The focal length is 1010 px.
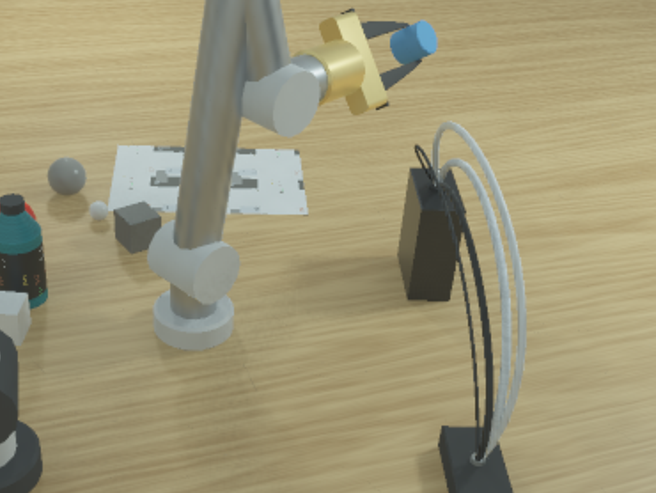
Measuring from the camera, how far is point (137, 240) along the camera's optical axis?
1.40 meters

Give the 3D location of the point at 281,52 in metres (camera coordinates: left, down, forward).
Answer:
(0.051, -0.208, 1.105)

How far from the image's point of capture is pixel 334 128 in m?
1.78

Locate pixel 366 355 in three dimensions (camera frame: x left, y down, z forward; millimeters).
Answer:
(-47, 135, 1254)

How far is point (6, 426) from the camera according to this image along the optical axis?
94.9 centimetres

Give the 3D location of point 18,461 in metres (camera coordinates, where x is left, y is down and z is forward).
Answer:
(0.312, 0.217, 1.007)

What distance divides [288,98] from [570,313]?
0.52m

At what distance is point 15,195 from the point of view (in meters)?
1.23

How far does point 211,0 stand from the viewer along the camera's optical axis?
1.07 m

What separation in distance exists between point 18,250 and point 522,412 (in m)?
0.64

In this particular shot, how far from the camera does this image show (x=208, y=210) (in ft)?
3.81

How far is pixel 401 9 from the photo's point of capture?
2.32 metres

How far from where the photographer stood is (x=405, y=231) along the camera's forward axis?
139.5cm

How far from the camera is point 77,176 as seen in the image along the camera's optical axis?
58.80 inches
